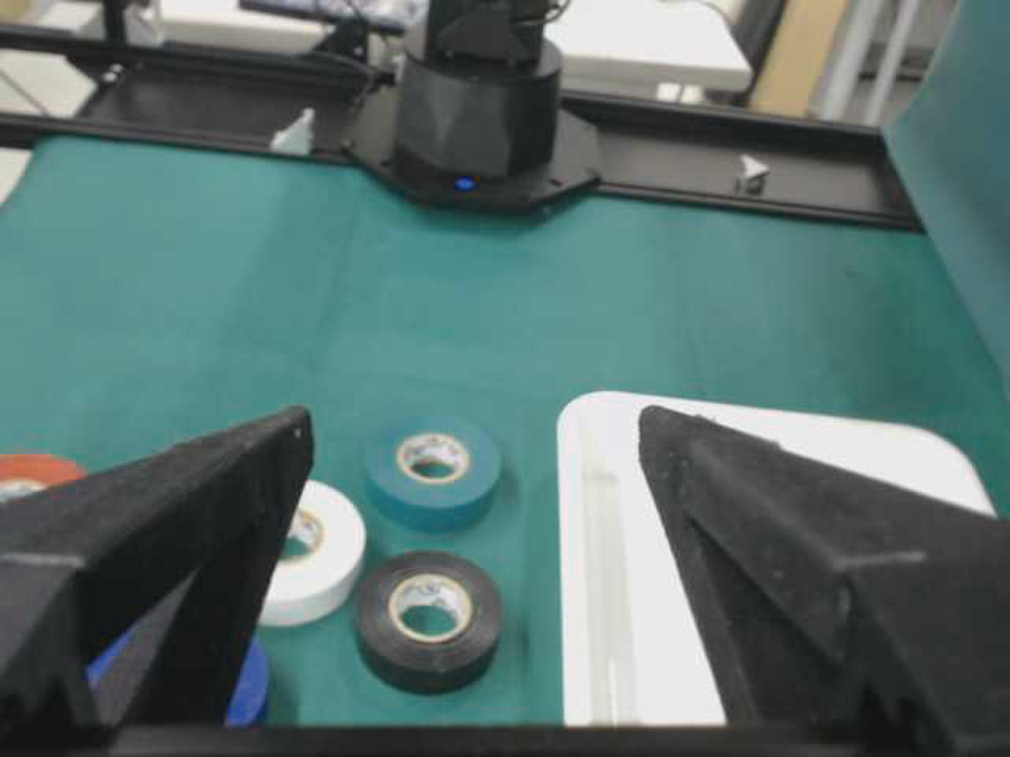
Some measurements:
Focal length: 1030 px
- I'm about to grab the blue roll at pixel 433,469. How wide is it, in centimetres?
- Around 6.5 centimetres across.
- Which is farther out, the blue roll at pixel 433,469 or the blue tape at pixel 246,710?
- That's the blue roll.
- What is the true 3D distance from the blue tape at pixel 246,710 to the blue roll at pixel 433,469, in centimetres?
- It comes to 16.8 centimetres.
